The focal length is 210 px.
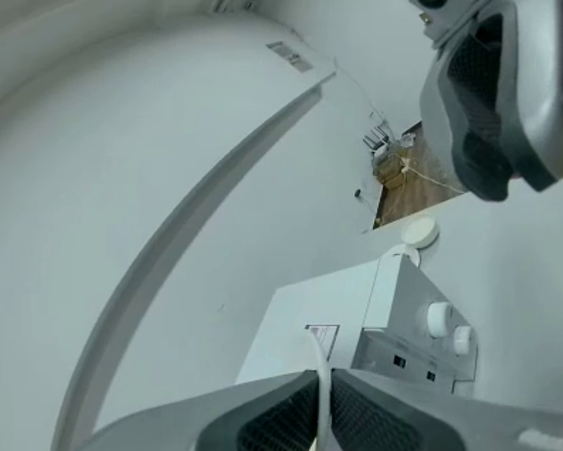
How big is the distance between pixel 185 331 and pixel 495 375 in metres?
1.288

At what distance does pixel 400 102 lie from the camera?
2697 mm

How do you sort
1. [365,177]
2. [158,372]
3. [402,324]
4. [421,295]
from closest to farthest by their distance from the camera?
[402,324]
[421,295]
[158,372]
[365,177]

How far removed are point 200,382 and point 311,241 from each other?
1.202m

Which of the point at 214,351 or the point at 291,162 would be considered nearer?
the point at 214,351

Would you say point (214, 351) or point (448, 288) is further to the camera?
point (214, 351)

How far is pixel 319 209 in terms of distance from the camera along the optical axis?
1.817 m

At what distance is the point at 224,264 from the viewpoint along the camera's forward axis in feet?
4.287

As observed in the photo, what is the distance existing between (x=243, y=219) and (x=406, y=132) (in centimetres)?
293.9

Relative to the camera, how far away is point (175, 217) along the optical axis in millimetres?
1262

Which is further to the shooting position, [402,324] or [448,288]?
[448,288]

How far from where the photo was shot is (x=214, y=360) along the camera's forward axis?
105.6 centimetres

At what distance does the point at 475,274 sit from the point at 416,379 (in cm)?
27.3

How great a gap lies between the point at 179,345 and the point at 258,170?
1.290 meters

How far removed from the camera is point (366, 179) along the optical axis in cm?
230.7

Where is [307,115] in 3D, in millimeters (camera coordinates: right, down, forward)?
(235, -1180, 2228)

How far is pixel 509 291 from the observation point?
22.4cm

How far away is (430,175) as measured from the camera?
1.820 m

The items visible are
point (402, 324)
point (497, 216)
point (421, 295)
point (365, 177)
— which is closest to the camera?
point (402, 324)

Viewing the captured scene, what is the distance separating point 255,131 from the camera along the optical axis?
5.543 feet

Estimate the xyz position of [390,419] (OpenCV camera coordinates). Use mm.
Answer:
(36, 67, 49)

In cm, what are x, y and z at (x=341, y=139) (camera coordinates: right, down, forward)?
(64.2, -99.7, 235.8)

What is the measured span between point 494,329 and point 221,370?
4.159 feet
